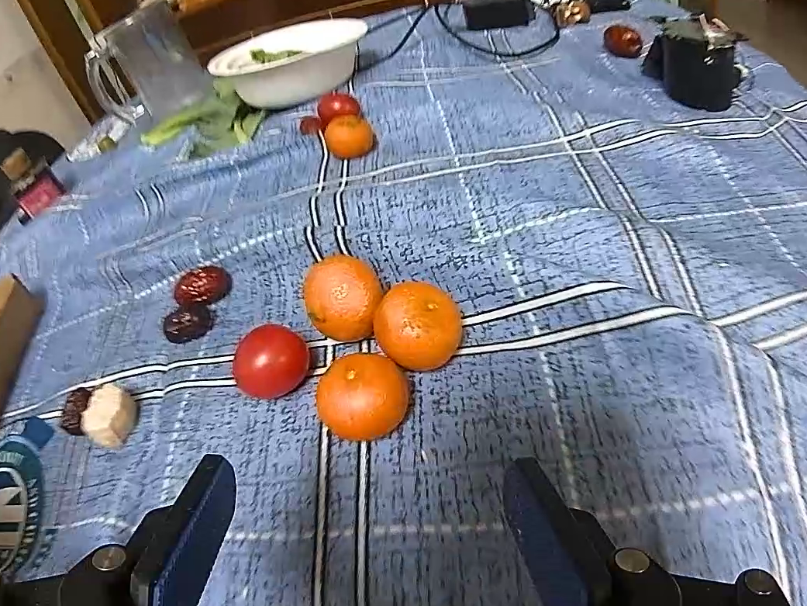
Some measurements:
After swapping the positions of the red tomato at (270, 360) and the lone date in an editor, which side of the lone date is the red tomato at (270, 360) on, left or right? right
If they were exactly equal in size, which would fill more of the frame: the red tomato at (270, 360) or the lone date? the red tomato
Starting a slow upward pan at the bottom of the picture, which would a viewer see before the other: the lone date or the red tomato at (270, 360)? the red tomato
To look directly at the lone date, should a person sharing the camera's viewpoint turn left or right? right
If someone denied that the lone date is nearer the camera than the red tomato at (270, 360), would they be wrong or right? right
